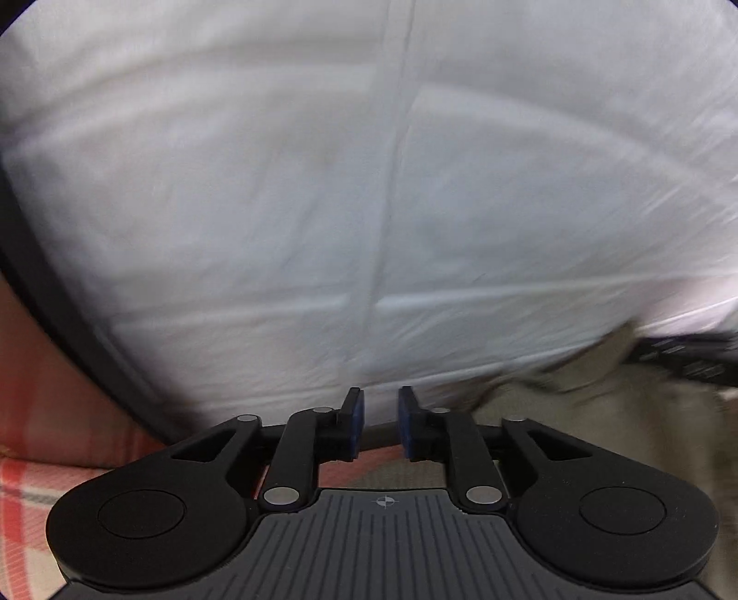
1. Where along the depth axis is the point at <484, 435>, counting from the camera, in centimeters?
8.5
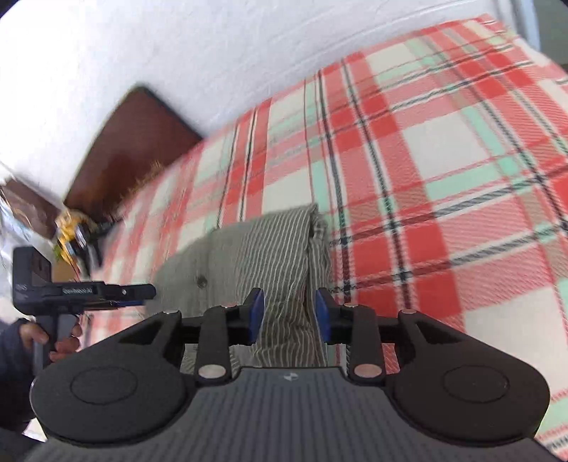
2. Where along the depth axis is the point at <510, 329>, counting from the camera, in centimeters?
12.5
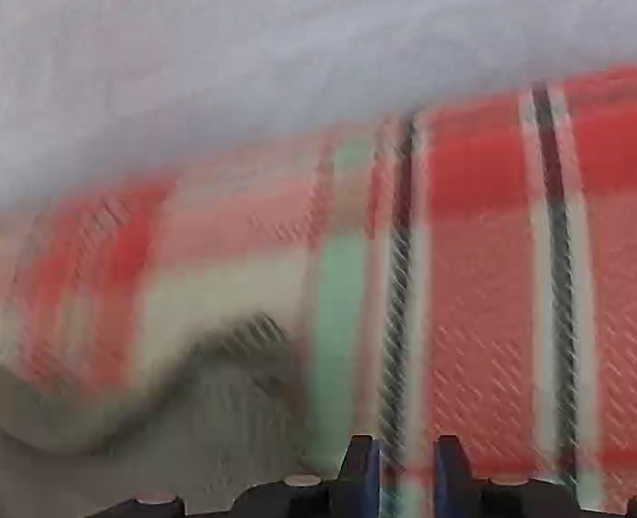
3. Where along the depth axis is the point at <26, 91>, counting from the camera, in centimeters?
29.5
